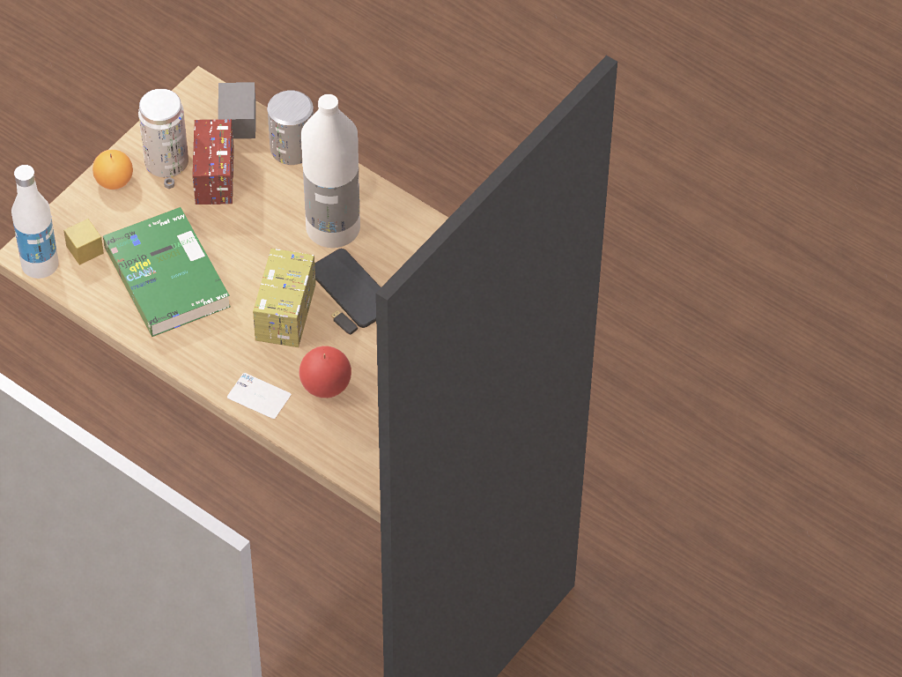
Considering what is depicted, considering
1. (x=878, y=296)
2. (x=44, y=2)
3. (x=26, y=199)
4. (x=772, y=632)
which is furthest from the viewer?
(x=44, y=2)

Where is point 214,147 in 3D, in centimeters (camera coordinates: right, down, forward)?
(-38.3, -30.9, 474.8)

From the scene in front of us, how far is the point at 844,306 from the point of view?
576.0 centimetres

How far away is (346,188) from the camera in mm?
4614

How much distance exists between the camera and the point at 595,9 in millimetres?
6210

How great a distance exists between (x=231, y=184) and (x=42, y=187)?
126.5cm

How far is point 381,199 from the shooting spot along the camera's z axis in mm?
4785

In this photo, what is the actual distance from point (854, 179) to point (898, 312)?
13.33 inches

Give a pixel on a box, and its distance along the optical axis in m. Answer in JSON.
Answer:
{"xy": [213, 161], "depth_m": 4.731}

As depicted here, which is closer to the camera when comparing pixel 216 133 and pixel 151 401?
pixel 216 133

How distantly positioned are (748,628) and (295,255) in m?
1.250

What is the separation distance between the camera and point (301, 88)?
6.075 meters

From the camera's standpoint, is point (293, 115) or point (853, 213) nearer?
point (293, 115)

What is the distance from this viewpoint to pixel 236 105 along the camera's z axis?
15.856 ft

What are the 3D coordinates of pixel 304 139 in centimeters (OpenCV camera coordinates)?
(-22.7, -30.8, 455.0)

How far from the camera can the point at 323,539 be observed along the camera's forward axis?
17.837 feet

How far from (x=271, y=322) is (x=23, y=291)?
1.324 metres

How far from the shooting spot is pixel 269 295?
457.0 centimetres
